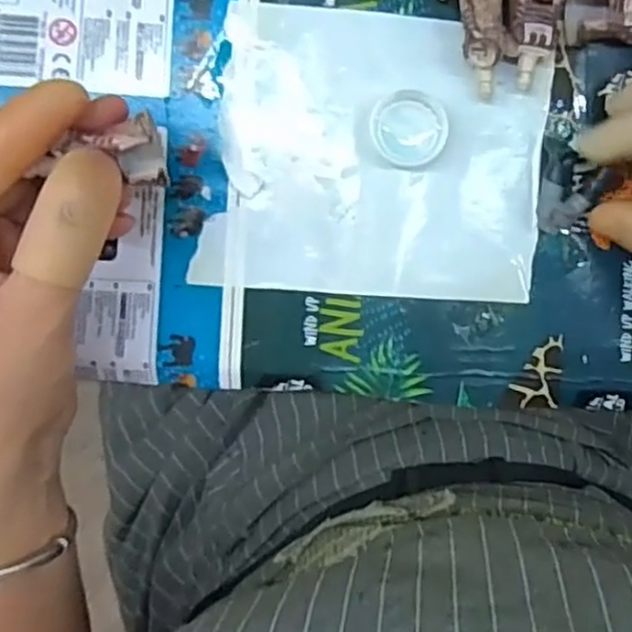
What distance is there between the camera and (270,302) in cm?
31.3

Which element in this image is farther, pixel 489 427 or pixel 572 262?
pixel 489 427

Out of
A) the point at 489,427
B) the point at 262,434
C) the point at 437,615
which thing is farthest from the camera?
the point at 262,434

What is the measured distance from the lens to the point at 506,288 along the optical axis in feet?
0.985

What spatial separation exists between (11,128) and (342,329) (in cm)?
14.6

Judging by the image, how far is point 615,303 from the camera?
11.78 inches

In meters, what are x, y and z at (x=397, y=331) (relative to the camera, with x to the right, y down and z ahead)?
(0.036, 0.006, 0.305)

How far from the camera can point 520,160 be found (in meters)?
0.289

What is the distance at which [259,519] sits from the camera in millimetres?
383

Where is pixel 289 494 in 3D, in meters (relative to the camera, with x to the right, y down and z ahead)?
(-0.010, 0.090, 0.379)

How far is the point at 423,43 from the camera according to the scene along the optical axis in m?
0.288

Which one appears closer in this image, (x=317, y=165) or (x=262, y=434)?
(x=317, y=165)

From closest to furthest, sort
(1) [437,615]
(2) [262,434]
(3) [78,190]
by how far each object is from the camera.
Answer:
(1) [437,615] < (3) [78,190] < (2) [262,434]

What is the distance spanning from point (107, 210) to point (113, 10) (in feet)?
0.324

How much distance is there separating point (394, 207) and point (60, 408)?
150 mm

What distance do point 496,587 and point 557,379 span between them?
0.106 metres

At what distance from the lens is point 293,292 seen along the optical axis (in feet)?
1.022

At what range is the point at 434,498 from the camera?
0.319 m

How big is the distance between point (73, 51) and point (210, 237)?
9.5 cm

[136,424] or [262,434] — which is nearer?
[262,434]

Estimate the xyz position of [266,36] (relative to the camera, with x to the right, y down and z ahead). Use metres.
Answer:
(-0.021, -0.120, 0.297)

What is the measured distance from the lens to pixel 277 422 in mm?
408

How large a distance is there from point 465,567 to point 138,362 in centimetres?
16.1
